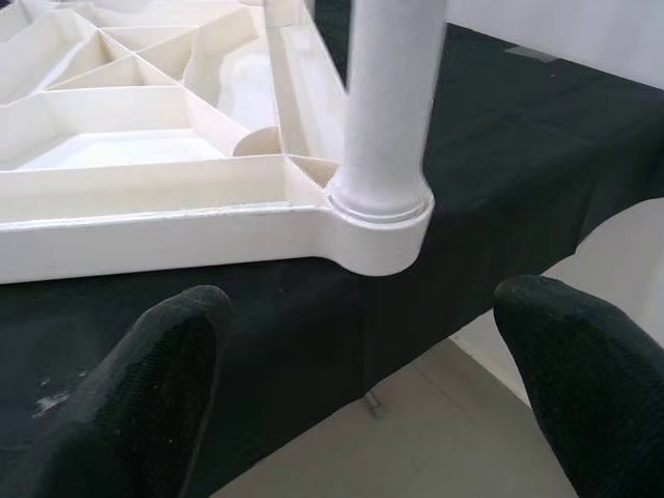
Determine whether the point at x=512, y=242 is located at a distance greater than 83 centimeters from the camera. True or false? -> False.
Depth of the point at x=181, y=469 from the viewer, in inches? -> 2.8 inches.
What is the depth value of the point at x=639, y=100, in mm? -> 431 millimeters.
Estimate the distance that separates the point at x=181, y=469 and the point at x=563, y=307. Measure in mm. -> 75 millimeters.
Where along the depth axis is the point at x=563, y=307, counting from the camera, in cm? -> 8.0 centimeters.
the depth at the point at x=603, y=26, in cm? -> 47.6 centimeters.
